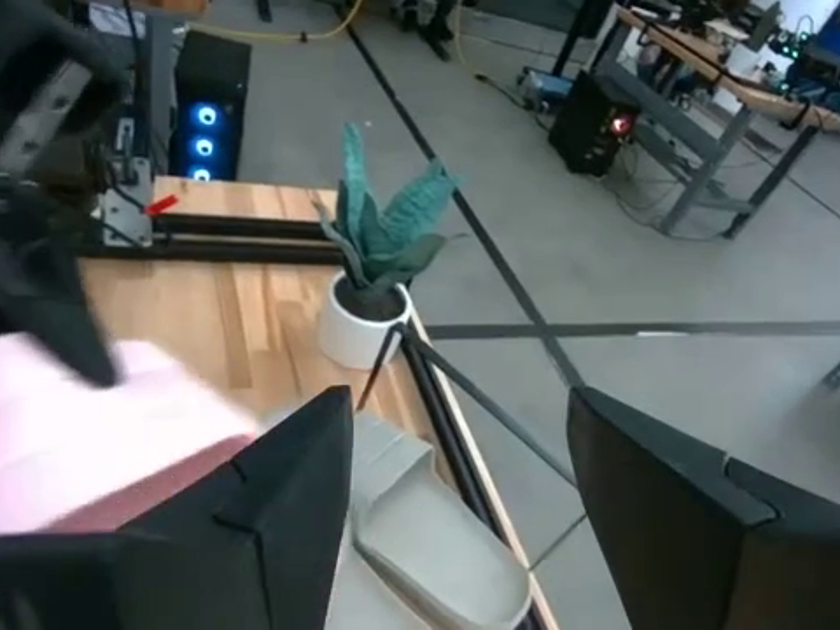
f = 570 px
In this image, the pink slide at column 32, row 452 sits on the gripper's left.
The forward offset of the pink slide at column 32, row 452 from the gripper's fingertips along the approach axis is 4.3 cm.
